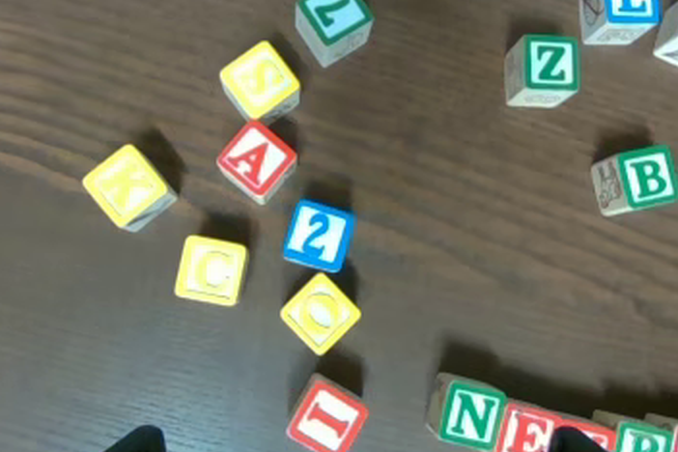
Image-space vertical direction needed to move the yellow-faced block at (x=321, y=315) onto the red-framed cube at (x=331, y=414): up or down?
down
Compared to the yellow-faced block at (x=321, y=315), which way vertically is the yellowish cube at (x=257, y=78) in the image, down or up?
up
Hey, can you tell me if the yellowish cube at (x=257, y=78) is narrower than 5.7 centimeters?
yes
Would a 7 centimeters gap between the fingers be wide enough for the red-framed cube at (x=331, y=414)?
yes
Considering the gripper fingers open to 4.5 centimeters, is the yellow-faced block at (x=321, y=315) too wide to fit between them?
no
